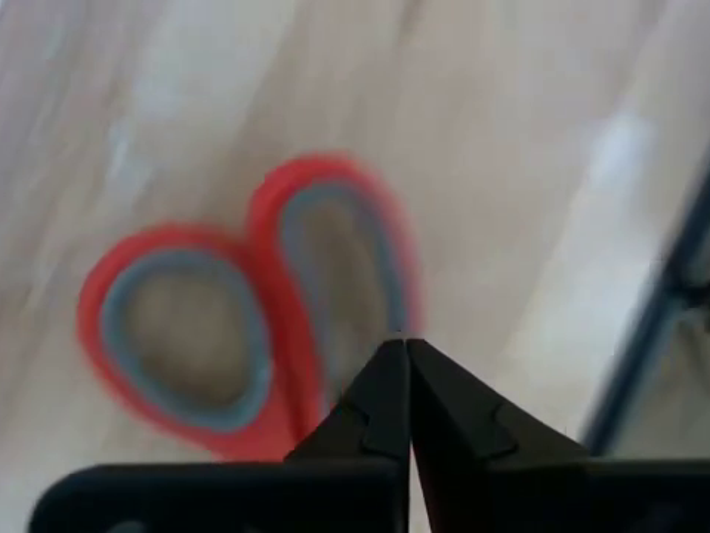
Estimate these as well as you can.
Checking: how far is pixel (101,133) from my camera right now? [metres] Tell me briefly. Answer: Looking through the camera, pixel (101,133) is about 0.095 m away.
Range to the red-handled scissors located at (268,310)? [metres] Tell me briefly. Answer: The camera sees the red-handled scissors located at (268,310) at a depth of 0.113 m.
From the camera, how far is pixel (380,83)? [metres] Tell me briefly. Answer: From the viewpoint of this photo, pixel (380,83) is 0.113 m away.
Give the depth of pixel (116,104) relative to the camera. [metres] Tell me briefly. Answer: Pixel (116,104) sits 0.096 m from the camera.
